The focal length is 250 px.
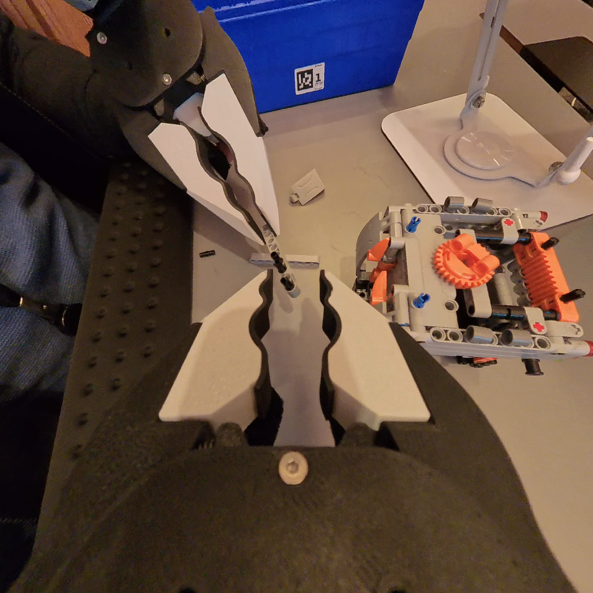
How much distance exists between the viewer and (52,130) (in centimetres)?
27.6

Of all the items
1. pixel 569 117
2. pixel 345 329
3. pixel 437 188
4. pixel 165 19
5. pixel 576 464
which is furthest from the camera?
pixel 569 117

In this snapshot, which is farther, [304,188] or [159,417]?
[304,188]

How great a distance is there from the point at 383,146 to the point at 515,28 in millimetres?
366

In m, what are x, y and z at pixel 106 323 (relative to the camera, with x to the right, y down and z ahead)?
(-0.168, 0.024, 0.220)

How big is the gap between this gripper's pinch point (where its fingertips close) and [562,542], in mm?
243

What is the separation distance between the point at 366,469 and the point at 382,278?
12.0 cm

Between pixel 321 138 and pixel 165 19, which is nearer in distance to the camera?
pixel 165 19

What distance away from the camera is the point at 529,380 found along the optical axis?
19.9 cm

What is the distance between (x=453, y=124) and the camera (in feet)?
1.052

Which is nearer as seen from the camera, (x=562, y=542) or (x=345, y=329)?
(x=345, y=329)

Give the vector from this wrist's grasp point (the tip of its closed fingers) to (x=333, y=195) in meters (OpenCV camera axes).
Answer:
(0.042, -0.103, 0.138)

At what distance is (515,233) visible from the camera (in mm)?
144

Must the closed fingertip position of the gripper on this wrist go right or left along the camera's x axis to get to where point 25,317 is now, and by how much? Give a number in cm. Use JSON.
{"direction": "left", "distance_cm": 23.0}

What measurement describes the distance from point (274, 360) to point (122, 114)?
0.208 meters

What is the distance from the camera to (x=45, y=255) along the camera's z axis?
0.751 ft

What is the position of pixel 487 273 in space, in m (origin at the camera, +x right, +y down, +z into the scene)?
(0.093, -0.011, 0.121)

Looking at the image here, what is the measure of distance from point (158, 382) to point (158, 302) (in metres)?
0.178

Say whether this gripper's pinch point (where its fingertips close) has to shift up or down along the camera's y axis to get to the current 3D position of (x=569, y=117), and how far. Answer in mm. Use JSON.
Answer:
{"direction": "up", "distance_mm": 214}

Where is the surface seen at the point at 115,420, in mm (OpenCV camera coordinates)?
(-44, 30, 61)

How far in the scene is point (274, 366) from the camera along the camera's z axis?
0.216 meters

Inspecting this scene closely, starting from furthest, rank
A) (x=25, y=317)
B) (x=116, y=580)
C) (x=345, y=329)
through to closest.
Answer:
(x=25, y=317) > (x=345, y=329) > (x=116, y=580)

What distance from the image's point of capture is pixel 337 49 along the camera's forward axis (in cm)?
30.9

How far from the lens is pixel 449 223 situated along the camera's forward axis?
16.1 centimetres

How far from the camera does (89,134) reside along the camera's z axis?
0.940ft

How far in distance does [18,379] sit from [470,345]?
1.099ft

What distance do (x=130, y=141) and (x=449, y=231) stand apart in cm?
21.6
